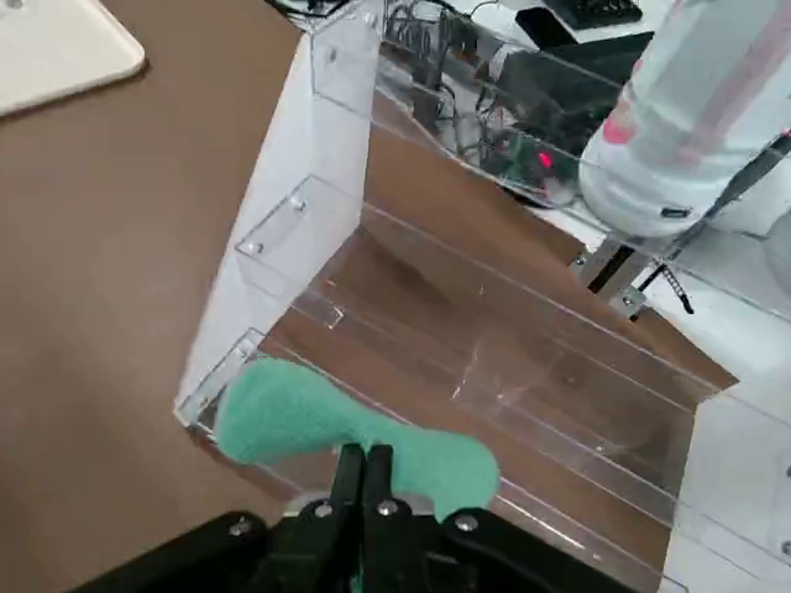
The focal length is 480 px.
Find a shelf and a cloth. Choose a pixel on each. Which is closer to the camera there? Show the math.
Shelf: at (494, 353), depth ≈ 40.9 cm
Cloth: at (325, 424), depth ≈ 15.7 cm
Depths: 15.7 < 40.9
Closer: cloth
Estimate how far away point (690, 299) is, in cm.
47.2
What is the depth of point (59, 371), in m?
0.349
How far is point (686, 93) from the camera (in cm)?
18.0
